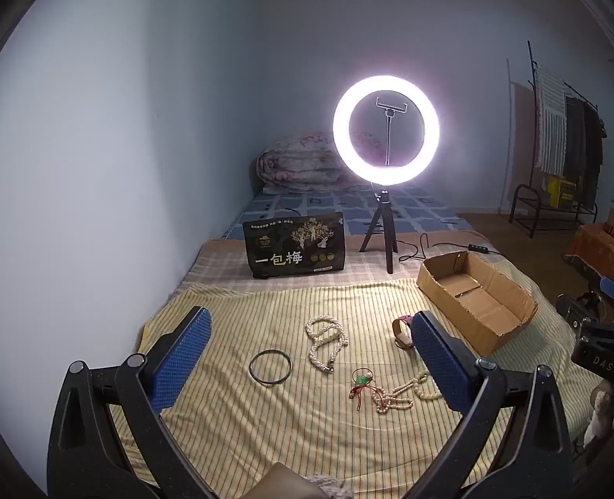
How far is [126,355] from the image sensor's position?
344 millimetres

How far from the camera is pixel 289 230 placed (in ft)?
1.86

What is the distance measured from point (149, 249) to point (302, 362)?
402 mm

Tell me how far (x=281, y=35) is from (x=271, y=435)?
2086mm

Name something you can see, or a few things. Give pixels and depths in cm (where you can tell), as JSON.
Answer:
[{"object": "green pendant", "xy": [361, 383], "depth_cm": 32.8}, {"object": "dark bangle", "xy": [270, 367]}, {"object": "black snack bag", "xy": [294, 245], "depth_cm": 57.9}, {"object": "striped yellow cloth", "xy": [269, 426], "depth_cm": 27.1}, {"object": "red-strapped watch", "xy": [402, 333], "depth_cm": 40.6}, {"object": "pearl rope necklace", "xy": [326, 343]}]

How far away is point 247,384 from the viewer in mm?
334

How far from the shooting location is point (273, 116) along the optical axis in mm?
1589

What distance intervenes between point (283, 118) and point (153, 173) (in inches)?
54.59

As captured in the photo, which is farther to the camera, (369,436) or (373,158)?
(373,158)

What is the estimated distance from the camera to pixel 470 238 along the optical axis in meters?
0.73

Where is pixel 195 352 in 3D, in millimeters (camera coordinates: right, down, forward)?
(-48, 45, 90)

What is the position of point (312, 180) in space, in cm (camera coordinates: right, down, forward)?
(3.1, -37.8, 130.0)

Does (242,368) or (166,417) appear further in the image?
(242,368)

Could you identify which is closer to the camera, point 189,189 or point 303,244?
point 303,244

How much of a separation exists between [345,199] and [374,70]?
1.12 m

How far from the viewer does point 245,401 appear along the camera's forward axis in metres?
0.30

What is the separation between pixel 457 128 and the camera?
154.0 centimetres

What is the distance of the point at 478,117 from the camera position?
4.782 feet
